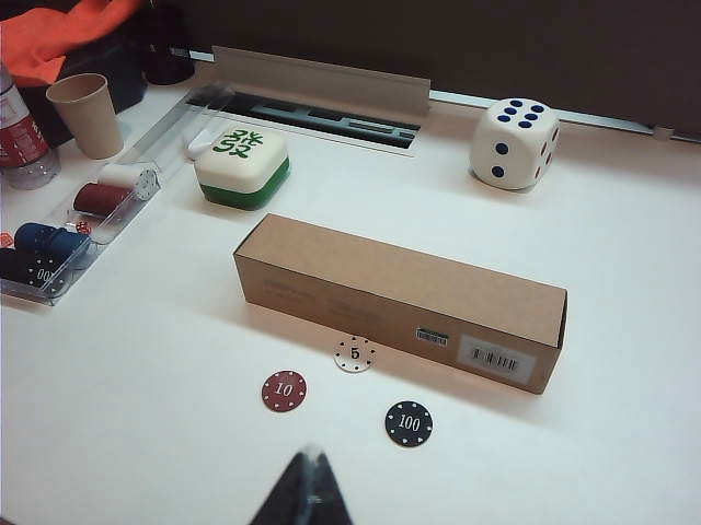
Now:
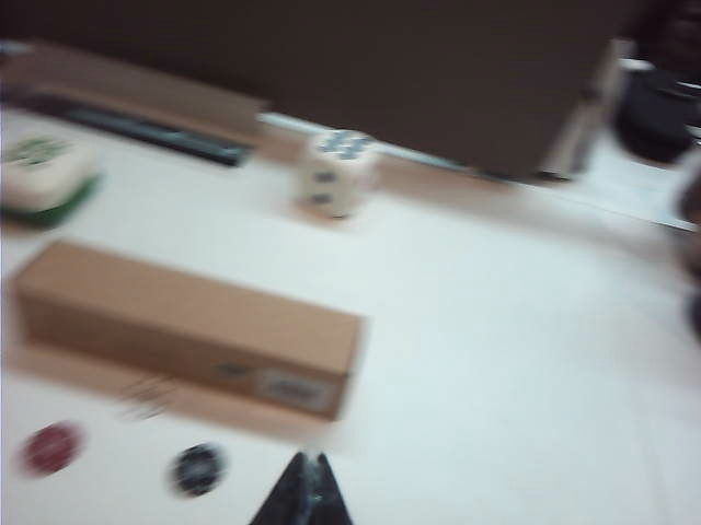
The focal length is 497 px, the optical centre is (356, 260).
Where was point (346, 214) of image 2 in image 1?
[528, 186]
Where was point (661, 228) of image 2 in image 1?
out of view
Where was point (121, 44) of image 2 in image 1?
[298, 41]
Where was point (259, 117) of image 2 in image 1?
[432, 95]
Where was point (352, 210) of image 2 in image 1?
[533, 181]
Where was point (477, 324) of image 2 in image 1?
[688, 297]
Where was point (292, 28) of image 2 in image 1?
[464, 1]
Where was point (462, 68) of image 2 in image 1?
[655, 18]
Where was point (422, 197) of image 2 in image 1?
[606, 164]
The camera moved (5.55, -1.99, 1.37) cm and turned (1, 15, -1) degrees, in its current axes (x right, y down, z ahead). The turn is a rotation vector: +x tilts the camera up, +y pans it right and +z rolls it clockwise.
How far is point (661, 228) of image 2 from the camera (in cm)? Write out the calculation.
Match in image 1: out of view, so can't triangulate
Depth by eye ≈ 74.9 cm
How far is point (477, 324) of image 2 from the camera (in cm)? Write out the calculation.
Match in image 1: (688, 297)
Lens distortion: small
With the camera's turn undone = (688, 297) rotated by (-1, -15, 1) degrees = (524, 305)
Parallax in x = 524 - 477 = 47 px
Pixels from centre = 524 - 356 = 168 px
Depth = (focal length * move right - pixels from centre * move ahead) / parallax = (497 * 5.55 - 168 * 1.37) / 47 = (2758.35 - 230.16) / 47 = 2528.19 / 47 = 53.8 cm
